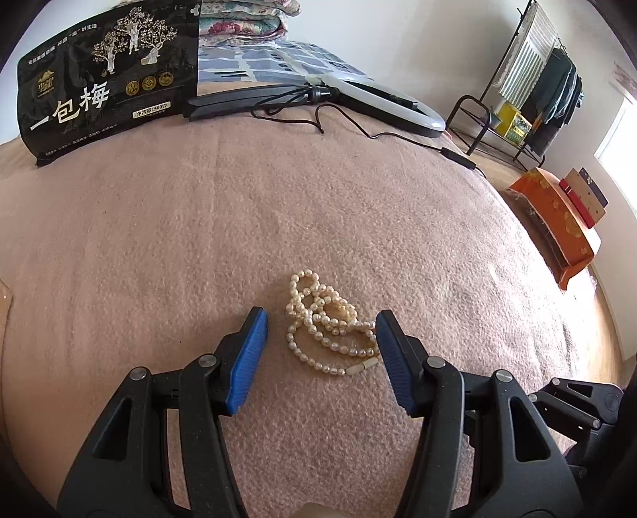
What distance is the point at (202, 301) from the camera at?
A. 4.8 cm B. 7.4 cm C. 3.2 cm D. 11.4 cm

D

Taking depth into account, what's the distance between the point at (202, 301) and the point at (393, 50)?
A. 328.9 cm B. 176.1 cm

B

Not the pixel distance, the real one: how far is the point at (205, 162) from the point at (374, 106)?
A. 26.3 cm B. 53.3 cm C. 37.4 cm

A

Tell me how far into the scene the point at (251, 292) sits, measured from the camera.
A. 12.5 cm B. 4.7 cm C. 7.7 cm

A

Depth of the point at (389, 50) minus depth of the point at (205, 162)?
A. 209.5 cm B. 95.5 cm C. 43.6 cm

B

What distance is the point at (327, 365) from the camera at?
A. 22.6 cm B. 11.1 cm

B

